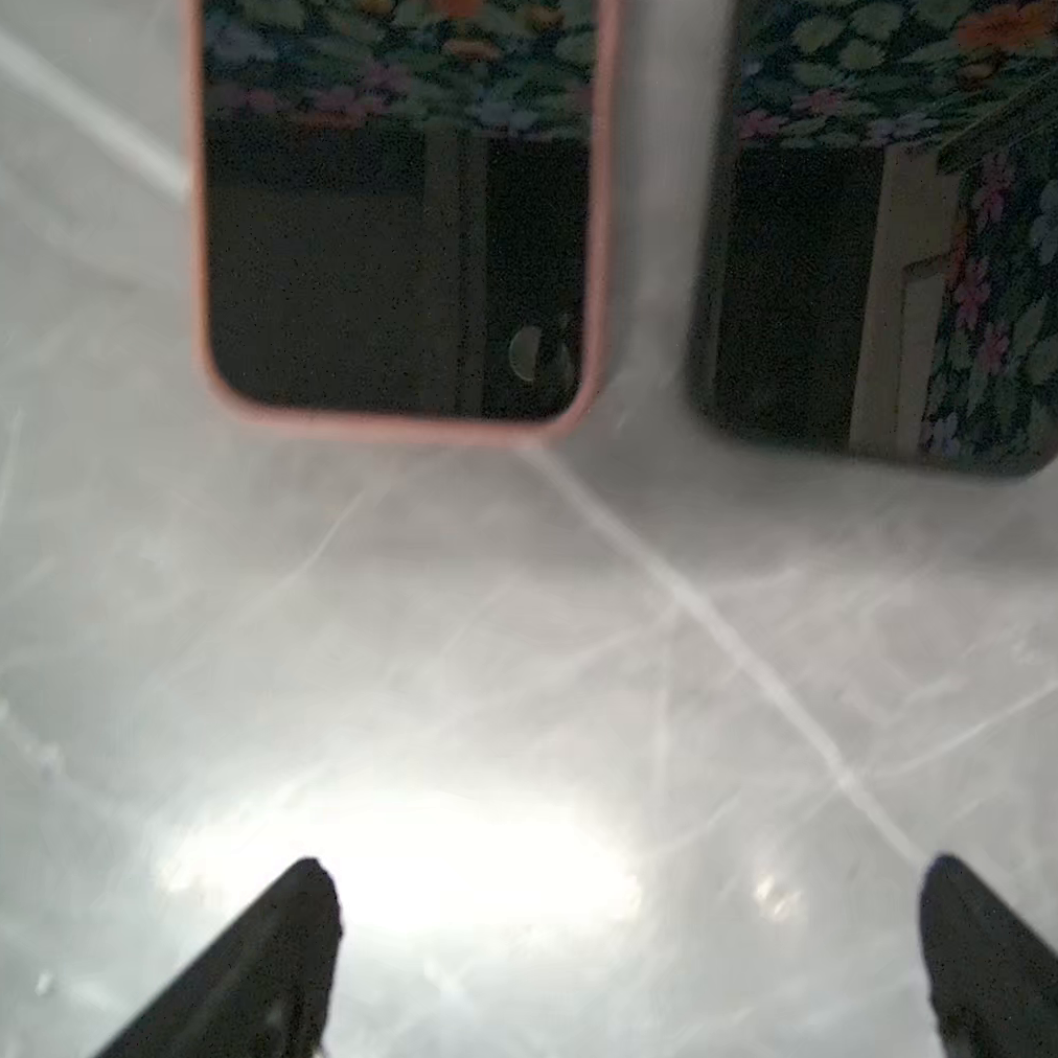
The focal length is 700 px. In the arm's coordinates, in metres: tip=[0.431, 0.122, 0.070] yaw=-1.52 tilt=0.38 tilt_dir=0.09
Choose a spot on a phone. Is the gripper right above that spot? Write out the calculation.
Phone: at (403, 24)
Where the gripper would land: (613, 729)
Offset right in the picture ~ -0.036 m
Offset up in the picture ~ 0.123 m
Picture right, in the arm's axes = (cos(yaw), sin(yaw)) = (cos(-1.52), sin(-1.52)) = (0.051, -0.999)
Picture up, in the arm's axes = (-sin(yaw), cos(yaw)) = (0.999, 0.051)
Move = offset right * picture right + offset up * picture up = -0.036 * (0.051, -0.999) + 0.123 * (0.999, 0.051) = (0.121, 0.042) m
Target = tip + move = (0.431, 0.122) + (0.121, 0.042) = (0.552, 0.164) m
Length of the move = sqrt(0.121**2 + 0.042**2) = 0.128 m
Lined up (within 0.02 m)? 0.128 >= 0.02, so no
